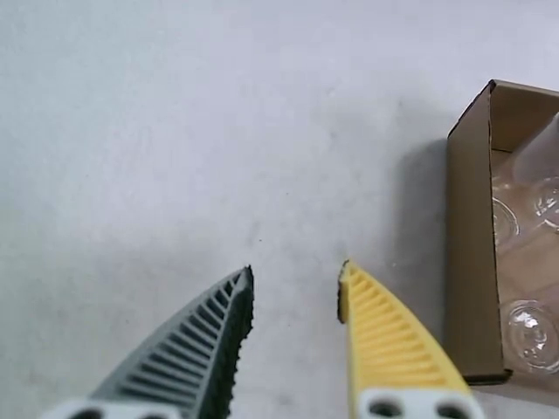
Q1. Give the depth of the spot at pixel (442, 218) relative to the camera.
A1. 23.8 cm

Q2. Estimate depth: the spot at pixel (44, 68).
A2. 25.6 cm

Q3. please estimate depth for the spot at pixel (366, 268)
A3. 21.9 cm

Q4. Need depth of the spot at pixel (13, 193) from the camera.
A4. 21.7 cm

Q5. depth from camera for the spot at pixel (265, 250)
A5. 21.7 cm

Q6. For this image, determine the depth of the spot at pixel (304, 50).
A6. 29.0 cm

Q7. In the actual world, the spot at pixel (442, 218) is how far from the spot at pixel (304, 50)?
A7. 15.5 cm

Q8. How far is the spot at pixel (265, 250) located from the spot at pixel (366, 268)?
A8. 5.7 cm

